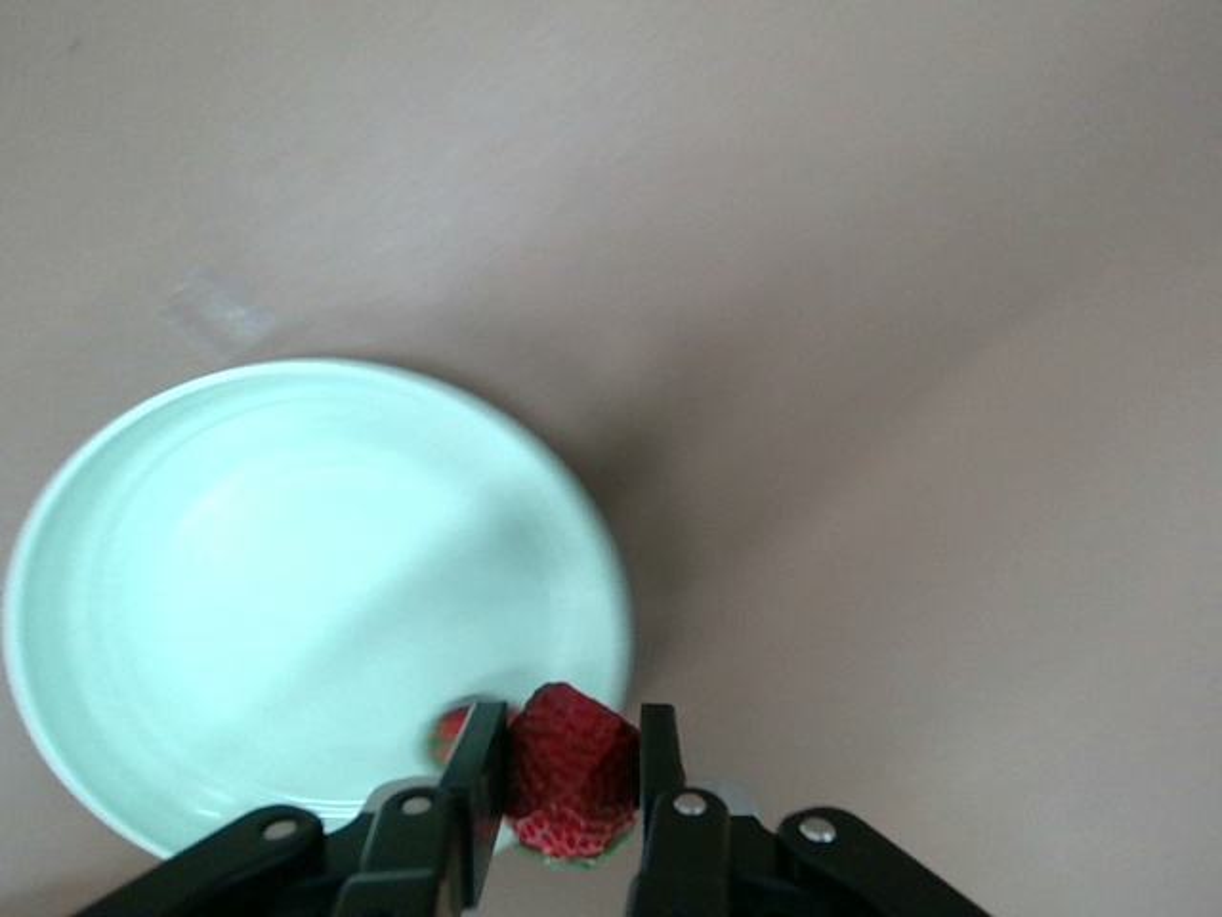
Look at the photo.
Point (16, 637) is 2.8 centimeters above the tabletop.
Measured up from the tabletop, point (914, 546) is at 0.0 centimeters.
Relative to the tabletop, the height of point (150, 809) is 2.4 centimeters.
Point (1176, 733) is 0.0 centimeters above the tabletop.
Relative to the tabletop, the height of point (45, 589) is 2.1 centimeters.
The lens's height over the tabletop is 25.8 centimeters.
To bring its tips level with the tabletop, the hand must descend 11.5 centimeters.
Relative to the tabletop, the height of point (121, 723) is 1.8 centimeters.
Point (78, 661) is 1.9 centimeters above the tabletop.
